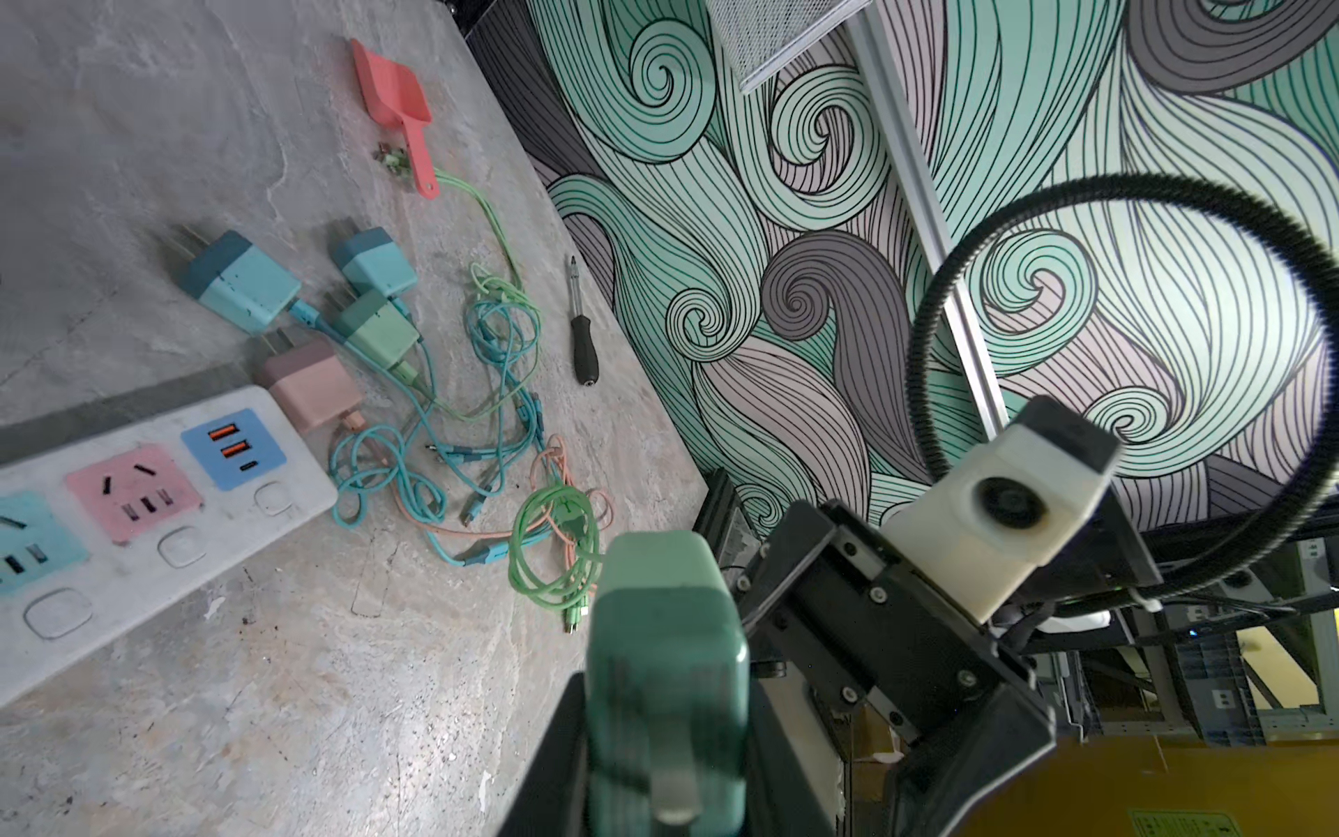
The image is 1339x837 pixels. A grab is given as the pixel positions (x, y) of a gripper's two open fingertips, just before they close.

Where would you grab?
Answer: [[313, 297], [424, 359]]

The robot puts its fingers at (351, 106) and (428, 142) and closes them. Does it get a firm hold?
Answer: Yes

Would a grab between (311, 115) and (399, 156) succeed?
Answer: No

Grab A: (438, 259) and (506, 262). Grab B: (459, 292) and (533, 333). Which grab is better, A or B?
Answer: B

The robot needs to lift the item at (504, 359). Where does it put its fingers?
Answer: [[466, 296], [529, 338]]

